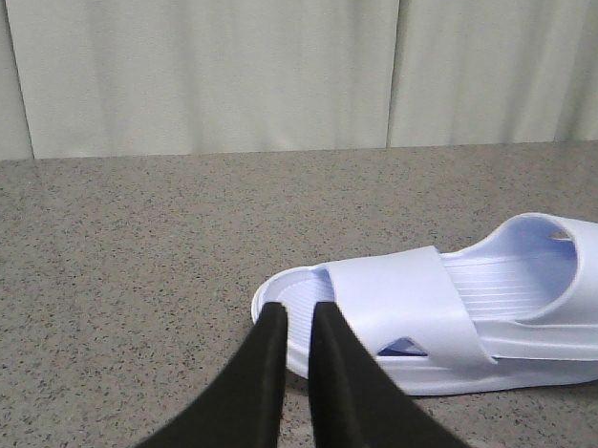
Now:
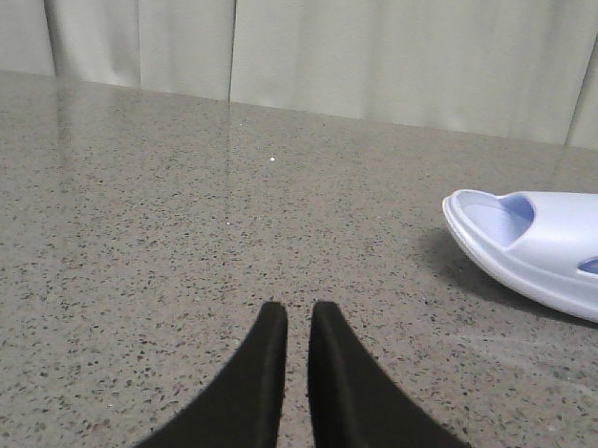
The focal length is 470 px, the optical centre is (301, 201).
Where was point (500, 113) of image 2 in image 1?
[324, 126]
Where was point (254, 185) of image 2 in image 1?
[59, 296]
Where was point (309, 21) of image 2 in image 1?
[105, 62]
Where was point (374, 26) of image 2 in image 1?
[181, 58]
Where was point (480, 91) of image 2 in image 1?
[301, 109]
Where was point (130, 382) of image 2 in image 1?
out of view
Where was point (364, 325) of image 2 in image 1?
out of view
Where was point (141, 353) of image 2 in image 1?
out of view
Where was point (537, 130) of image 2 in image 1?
[360, 137]
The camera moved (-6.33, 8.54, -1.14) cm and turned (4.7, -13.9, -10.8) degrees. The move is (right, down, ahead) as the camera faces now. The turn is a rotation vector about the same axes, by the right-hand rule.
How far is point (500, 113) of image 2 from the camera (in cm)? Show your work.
In image 1: (324, 126)
Lens distortion: small
With the camera's turn undone = (324, 126) rotated by (-4.7, 13.9, 10.8) degrees = (451, 179)
Shift in y = 179 - 113 = 66 px
Pixels from centre = 179 - 201 = -22 px
Depth = (focal length * move down - pixels from centre * move ahead) / shift = (470 * 8.54 - (-22) * (-1.14)) / 66 = (4013.8 - 25.08) / 66 = 3988.72 / 66 = 60.4 cm
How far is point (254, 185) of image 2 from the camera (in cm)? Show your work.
In image 1: (59, 296)
Lens distortion: small
With the camera's turn undone = (59, 296) rotated by (-4.7, 13.9, 10.8) degrees = (171, 293)
Shift in y = 293 - 185 = 108 px
Pixels from centre = 293 - 201 = 92 px
Depth = (focal length * move down - pixels from centre * move ahead) / shift = (470 * 8.54 - 92 * (-1.14)) / 108 = (4013.8 - (-104.88)) / 108 = 4118.68 / 108 = 38.1 cm
